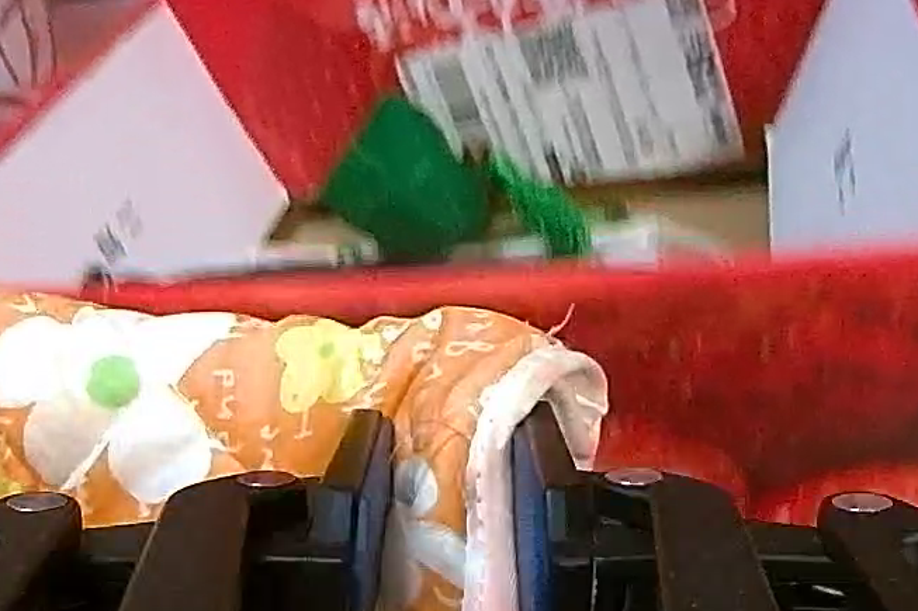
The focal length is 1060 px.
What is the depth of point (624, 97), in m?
0.424
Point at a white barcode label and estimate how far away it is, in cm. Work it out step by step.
Pixel: (619, 86)
Edges: (447, 135), (721, 67)
Span in the image = sqrt((721 - 447)^2 + (135 - 67)^2) = 282 px
True span ≈ 12.0 cm
Depth = focal length * true span / span in the image = 1060 * 12.0 / 282 = 45.1 cm
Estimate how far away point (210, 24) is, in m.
0.456
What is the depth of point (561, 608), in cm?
9.2
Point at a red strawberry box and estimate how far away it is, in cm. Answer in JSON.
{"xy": [759, 61], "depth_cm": 40.2}
